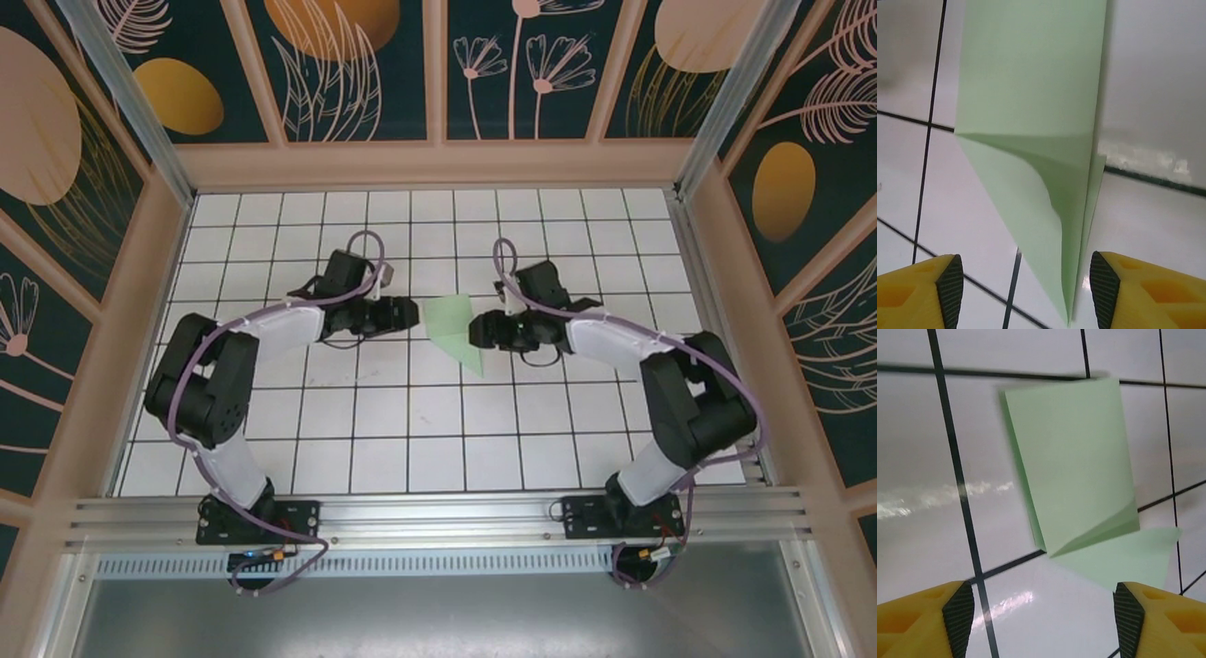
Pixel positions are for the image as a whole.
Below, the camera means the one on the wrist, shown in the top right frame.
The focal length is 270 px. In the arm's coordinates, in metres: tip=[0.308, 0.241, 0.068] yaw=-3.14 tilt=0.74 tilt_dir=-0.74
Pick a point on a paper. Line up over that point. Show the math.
Paper: at (1028, 103)
Going straight down, the gripper lands at: (1087, 233)
Gap right in the image ≈ -0.033 m
Gap up in the image ≈ 0.072 m
Image right, in the arm's axes = (cos(yaw), sin(yaw)) = (cos(-3.14), sin(-3.14)) = (-1.000, -0.002)
Image up, in the arm's axes = (-sin(yaw), cos(yaw)) = (0.002, -1.000)
Move = gap right × image right + gap up × image up = -0.033 × (-1.000, -0.002) + 0.072 × (0.002, -1.000) = (0.033, -0.072) m
Target = tip + move = (0.308, 0.241) + (0.033, -0.072) = (0.341, 0.169) m
Length of the move = √(0.033² + (-0.072)²) = 0.079 m
Lined up already (within 0.02 m)? 0.079 ≥ 0.02, so no
